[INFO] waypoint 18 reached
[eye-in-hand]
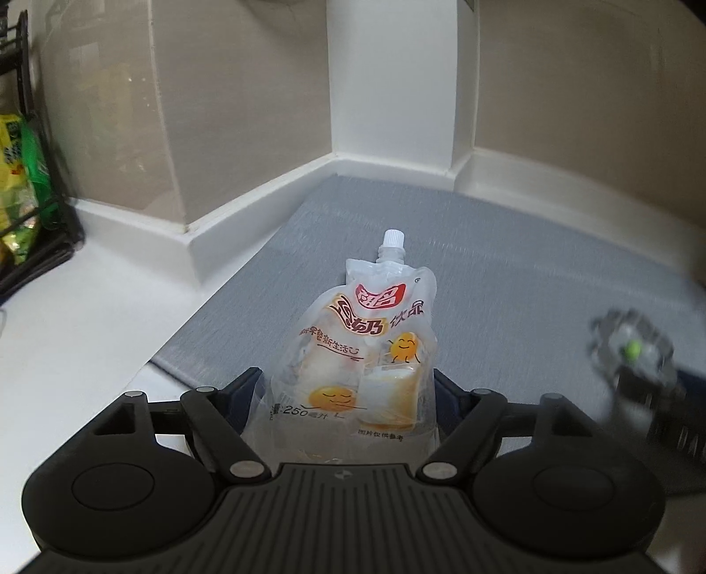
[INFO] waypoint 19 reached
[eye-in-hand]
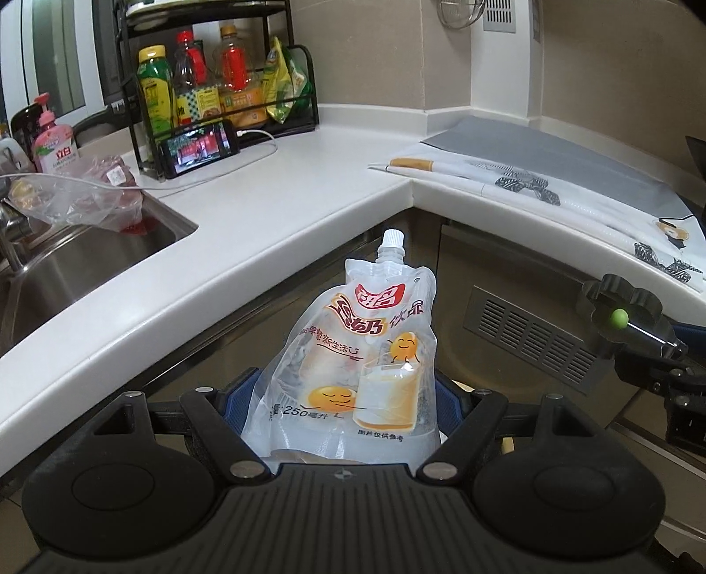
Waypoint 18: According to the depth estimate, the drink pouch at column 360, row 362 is 0.140 m from the camera.
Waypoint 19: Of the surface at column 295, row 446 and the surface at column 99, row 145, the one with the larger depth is the surface at column 99, row 145.
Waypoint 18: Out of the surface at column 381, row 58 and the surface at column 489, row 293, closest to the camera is the surface at column 489, row 293.
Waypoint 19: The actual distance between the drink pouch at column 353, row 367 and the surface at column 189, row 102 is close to 0.643 m.
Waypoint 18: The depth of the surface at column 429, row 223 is 0.310 m.
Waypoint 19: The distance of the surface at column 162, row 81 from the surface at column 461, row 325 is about 0.696 m.
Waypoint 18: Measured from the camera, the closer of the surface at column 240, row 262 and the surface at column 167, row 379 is the surface at column 167, row 379.
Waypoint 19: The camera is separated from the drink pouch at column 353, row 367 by 0.142 m.
